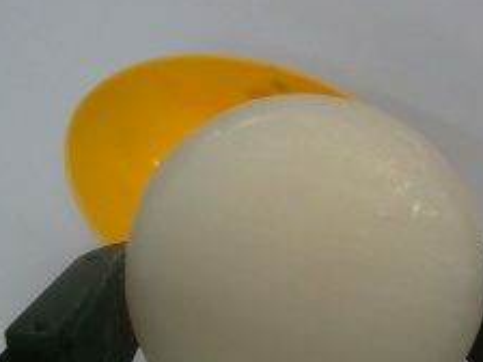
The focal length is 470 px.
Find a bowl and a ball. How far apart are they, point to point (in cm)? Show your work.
Bowl: pixel (128, 141), depth: about 15.9 cm
Ball: pixel (305, 270), depth: about 7.9 cm
Offset in the image plane: about 6.6 cm
Depth offset = 15.9 - 7.9 = 8.0 cm
Distance = sqrt(offset in the image plane^2 + depth offset^2) = sqrt(6.6^2 + 8.0^2) = 10.4 cm
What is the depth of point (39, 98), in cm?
22.6
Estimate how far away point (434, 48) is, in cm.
19.0
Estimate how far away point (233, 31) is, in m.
0.211
